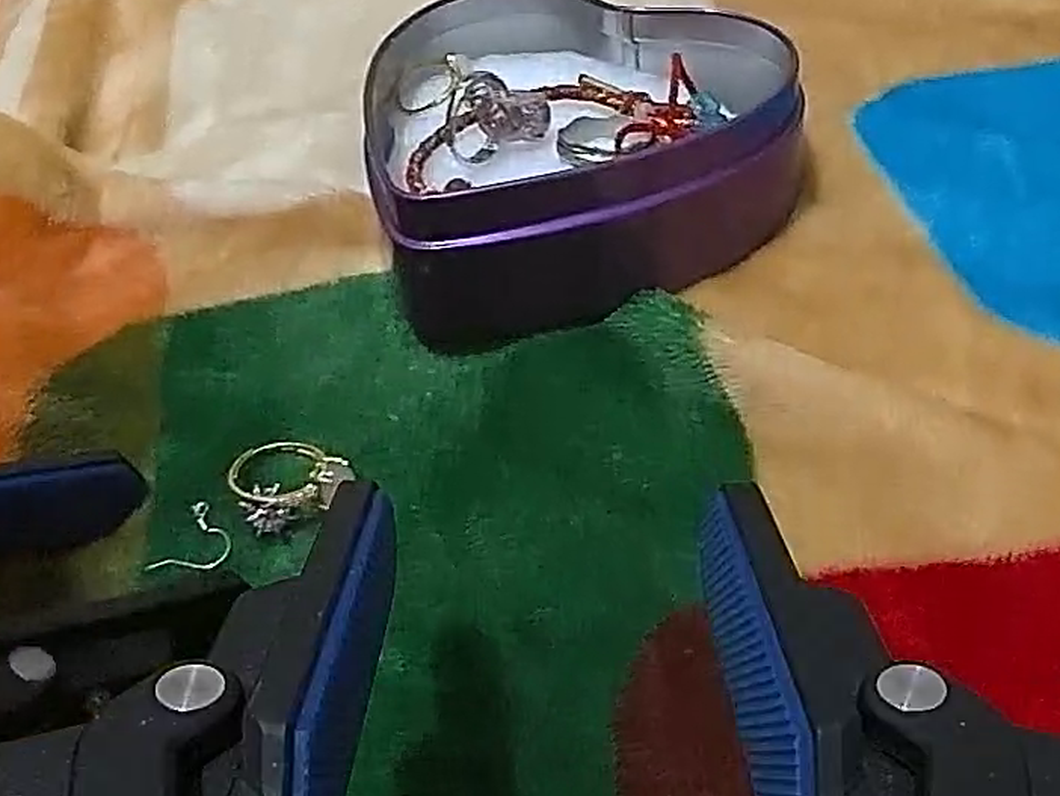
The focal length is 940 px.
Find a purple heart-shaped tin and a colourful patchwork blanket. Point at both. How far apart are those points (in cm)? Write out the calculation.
Purple heart-shaped tin: at (589, 227), depth ≈ 17.5 cm
Colourful patchwork blanket: at (1019, 189), depth ≈ 19.7 cm
Difference across the image ≈ 10.4 cm
Depth difference = 19.7 - 17.5 = 2.2 cm
Straight-line distance = √(difference across the image² + depth difference²) = √(10.4² + 2.2²) = 10.6 cm
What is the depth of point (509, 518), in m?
0.162
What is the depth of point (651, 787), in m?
0.125
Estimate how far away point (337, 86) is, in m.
0.268
